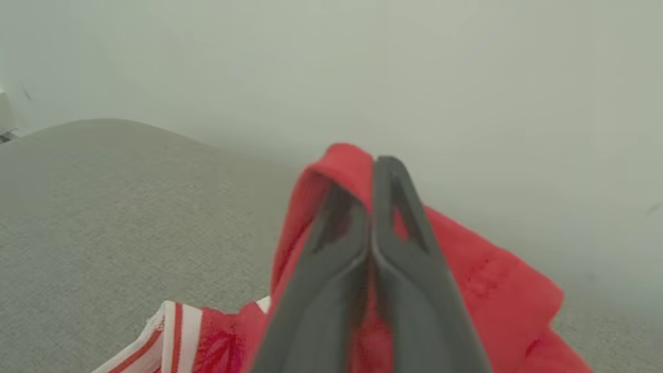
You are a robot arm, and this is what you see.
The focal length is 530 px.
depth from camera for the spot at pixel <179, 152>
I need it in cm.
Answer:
The spot at pixel <179, 152> sits about 52.0 centimeters away.
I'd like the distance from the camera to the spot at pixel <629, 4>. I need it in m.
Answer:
0.345 meters from the camera.
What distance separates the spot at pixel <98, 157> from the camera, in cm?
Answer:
It's about 52.9 centimeters away.
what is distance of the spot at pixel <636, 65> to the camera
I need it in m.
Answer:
Depth: 0.359 meters.
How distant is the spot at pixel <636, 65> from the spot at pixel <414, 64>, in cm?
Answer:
About 19.3 centimeters.
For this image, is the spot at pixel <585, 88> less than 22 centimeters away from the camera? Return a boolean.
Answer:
false
